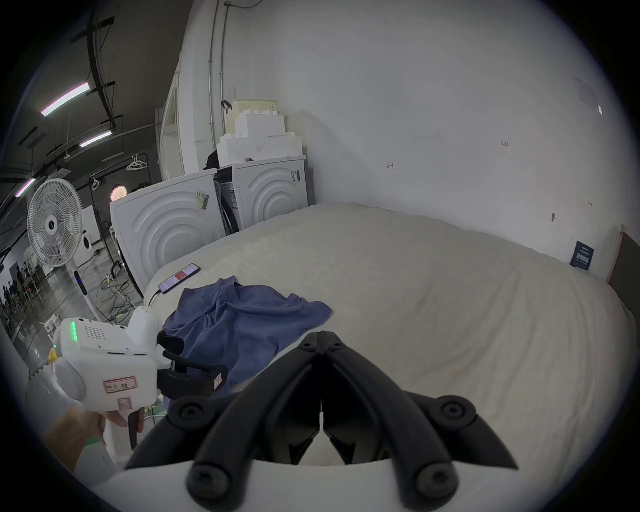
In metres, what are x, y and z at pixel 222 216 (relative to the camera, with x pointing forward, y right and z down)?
(0.941, -0.536, -0.222)

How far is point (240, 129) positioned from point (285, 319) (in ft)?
3.756

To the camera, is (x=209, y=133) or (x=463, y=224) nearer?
(x=463, y=224)

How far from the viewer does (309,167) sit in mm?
1392

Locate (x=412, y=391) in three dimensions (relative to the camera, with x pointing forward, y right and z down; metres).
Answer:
(0.205, 0.134, 0.195)

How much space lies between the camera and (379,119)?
2.896 ft

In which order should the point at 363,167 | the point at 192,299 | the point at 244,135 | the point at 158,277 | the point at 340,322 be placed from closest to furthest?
the point at 340,322 < the point at 192,299 < the point at 158,277 < the point at 244,135 < the point at 363,167

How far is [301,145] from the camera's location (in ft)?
4.067

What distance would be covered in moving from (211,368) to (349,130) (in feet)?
4.358

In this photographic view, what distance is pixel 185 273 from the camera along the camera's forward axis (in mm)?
555

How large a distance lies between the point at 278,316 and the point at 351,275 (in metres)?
0.218

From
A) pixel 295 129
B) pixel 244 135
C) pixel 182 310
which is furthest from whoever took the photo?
pixel 295 129

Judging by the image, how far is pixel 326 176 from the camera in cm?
132.4

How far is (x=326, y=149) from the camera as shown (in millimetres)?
1223

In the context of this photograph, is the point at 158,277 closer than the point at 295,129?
Yes

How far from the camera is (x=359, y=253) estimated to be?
0.576 meters

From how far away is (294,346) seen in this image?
30.5 cm

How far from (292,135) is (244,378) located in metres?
1.404

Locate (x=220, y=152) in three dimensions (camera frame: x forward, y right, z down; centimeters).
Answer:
(91.2, -59.0, -61.7)

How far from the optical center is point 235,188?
924 millimetres

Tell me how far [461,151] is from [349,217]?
691 mm

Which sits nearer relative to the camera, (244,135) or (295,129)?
(244,135)

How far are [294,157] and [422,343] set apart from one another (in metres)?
1.260
